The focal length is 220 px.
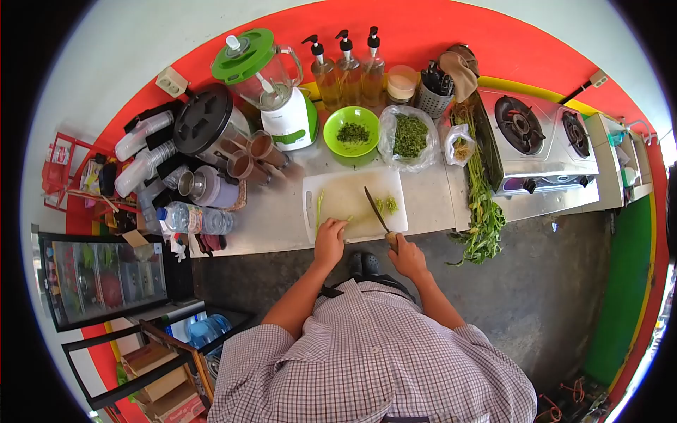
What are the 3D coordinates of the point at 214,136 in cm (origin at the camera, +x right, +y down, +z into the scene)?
(-34.9, -19.9, 44.4)

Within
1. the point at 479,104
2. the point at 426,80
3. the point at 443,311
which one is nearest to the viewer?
the point at 443,311

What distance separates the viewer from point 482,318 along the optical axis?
1.239 metres

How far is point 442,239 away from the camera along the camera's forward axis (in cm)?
129.9

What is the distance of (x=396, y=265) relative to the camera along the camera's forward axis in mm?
566

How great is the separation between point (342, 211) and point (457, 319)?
434 mm

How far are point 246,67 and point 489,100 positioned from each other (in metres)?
0.689

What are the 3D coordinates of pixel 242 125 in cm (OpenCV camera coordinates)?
(-33.0, -26.7, 55.2)

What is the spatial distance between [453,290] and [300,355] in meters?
1.384

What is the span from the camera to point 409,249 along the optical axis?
1.823ft

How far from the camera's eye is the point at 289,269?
1418 millimetres

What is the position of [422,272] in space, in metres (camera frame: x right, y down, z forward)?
(0.177, 0.145, 0.509)

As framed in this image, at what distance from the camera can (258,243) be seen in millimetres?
677

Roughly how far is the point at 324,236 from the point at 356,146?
0.986 feet

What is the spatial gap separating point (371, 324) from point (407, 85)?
2.046 ft

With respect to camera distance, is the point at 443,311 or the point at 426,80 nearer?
the point at 443,311

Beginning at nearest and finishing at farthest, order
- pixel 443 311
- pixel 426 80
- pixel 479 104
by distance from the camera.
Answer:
pixel 443 311, pixel 426 80, pixel 479 104

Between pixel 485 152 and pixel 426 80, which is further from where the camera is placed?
pixel 485 152

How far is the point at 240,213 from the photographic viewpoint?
69.7cm

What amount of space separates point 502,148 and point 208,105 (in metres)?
0.844

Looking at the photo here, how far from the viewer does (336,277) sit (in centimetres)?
137.9

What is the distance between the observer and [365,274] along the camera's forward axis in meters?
1.355

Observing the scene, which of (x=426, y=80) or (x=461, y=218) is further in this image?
(x=461, y=218)
